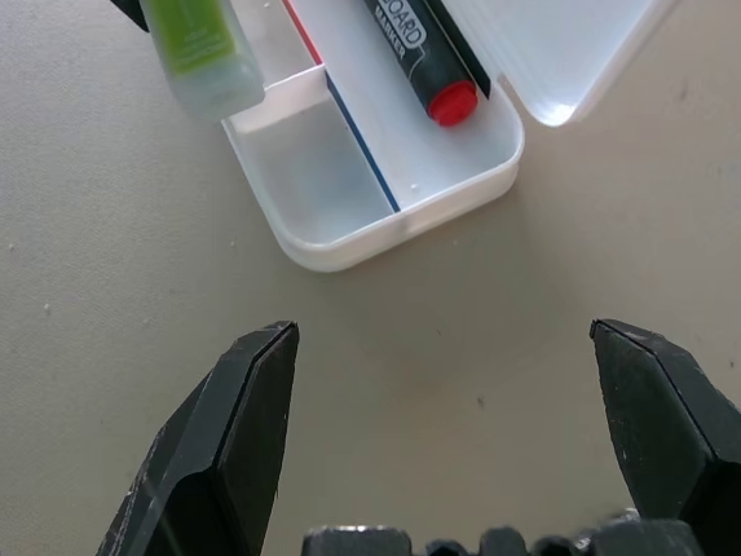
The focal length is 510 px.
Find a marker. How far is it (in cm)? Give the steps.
Position in the image: (441, 80)
Edge pixels: (402, 67), (448, 40)
Span in the image = √((448 − 402)² + (67 − 40)²) = 53 px
Real span ≈ 1.8 cm
Distance = focal length × real span / span in the image = 510 × 1.8 / 53 = 17.3 cm
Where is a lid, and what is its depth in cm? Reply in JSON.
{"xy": [561, 51], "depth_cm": 14.5}
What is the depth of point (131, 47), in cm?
19.5
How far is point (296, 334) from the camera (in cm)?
11.9
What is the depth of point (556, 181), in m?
0.177
